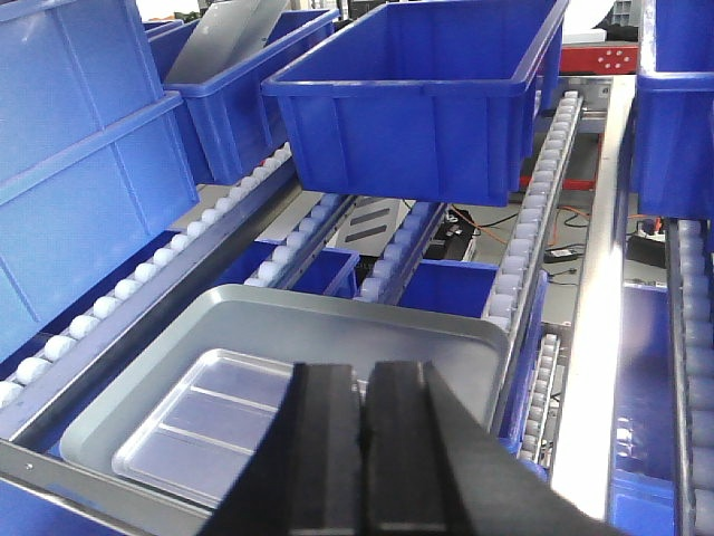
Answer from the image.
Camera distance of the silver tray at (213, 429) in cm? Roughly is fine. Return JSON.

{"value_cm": 47}

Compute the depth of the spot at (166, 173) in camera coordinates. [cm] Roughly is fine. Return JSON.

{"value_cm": 77}

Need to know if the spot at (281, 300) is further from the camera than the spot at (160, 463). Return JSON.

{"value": true}

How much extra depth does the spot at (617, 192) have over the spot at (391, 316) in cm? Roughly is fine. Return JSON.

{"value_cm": 15}

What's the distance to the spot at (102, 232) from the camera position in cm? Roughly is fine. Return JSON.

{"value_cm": 69}

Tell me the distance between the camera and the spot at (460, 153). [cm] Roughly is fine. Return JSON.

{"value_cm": 71}

